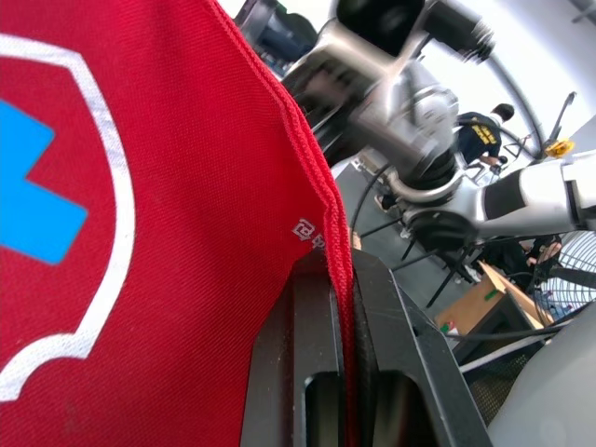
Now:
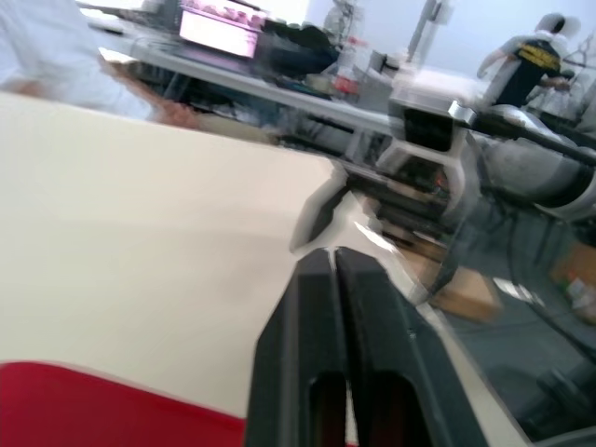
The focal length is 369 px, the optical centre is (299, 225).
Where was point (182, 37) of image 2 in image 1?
out of view
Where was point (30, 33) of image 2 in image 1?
out of view
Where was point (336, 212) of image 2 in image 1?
hidden
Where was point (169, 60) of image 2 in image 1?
out of view
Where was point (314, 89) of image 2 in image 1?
hidden
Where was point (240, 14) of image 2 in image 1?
out of view
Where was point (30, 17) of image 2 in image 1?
out of view
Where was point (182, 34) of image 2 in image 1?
out of view
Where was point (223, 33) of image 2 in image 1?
out of view
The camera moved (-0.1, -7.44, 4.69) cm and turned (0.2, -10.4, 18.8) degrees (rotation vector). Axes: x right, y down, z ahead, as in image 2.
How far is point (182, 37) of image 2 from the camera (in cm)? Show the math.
Match in image 1: out of view, so can't triangulate
Estimated depth ~ 132.8 cm
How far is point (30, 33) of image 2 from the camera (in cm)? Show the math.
Match in image 1: out of view, so can't triangulate
Estimated depth ~ 78.9 cm
